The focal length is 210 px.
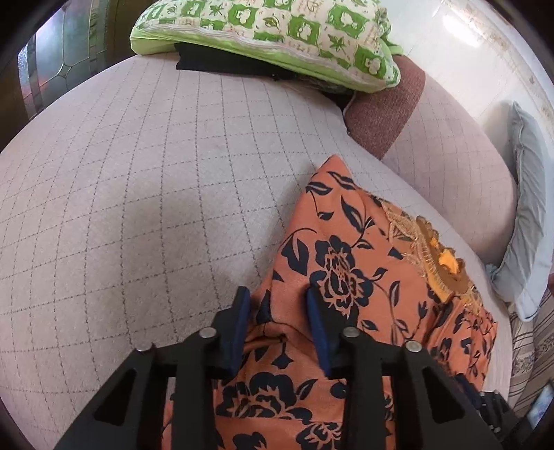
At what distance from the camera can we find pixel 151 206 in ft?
0.475

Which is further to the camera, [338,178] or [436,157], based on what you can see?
[436,157]

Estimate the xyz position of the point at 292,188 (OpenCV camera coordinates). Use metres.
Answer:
(0.015, -0.045, 0.199)

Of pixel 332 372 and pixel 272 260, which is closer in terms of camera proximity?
pixel 332 372

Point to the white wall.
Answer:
(467, 37)

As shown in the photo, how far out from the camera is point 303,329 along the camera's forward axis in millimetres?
114

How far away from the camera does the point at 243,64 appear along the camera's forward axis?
0.878 ft

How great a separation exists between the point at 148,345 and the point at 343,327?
0.274 feet

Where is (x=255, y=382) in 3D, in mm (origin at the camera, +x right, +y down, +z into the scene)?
(-13, 90, 106)

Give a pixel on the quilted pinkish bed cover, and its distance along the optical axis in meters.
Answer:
(138, 194), 0.145 meters

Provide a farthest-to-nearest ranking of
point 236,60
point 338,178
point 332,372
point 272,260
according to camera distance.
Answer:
1. point 236,60
2. point 338,178
3. point 272,260
4. point 332,372

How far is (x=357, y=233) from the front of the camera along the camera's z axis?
184 millimetres

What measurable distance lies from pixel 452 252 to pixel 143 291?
0.383 m

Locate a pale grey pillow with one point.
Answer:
(529, 214)

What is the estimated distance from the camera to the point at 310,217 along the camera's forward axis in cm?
15.4

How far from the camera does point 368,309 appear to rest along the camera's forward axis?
0.150 m

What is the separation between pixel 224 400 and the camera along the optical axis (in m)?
0.097

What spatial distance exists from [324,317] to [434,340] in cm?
17.5

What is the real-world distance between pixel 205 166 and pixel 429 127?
36.7 centimetres

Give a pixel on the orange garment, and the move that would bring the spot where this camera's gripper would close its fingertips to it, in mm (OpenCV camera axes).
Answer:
[350,277], offset (58, -2, 27)

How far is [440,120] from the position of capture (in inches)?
9.58
